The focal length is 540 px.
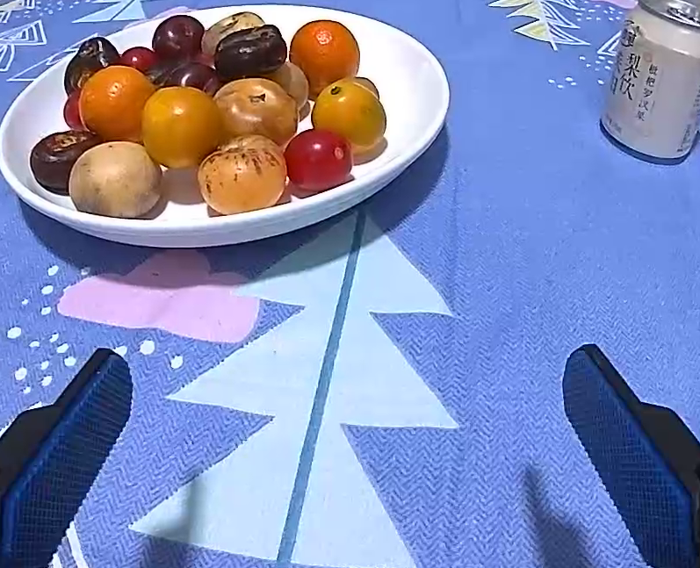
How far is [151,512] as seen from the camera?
0.517 ft

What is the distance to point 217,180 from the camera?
21.7 cm

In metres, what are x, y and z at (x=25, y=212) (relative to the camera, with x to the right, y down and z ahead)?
(-0.175, -0.032, 0.253)

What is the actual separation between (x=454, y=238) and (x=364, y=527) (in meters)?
0.14

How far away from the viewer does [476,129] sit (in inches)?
12.10

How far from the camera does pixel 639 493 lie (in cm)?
7.9

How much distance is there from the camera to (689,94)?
0.25m

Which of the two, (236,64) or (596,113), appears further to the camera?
(596,113)

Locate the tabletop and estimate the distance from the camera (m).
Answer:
(522, 216), 0.254 m

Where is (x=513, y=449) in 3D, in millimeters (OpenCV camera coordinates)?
(55, 58, 173)

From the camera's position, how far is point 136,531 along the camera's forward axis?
0.500 ft

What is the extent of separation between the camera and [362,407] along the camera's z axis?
7.35 inches

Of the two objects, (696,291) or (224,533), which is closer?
(224,533)

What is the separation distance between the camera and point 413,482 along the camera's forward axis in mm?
167

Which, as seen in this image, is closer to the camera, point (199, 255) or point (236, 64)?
point (199, 255)

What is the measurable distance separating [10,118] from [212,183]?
0.15 m

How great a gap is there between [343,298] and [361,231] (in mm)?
40

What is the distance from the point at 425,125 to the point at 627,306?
0.13 m
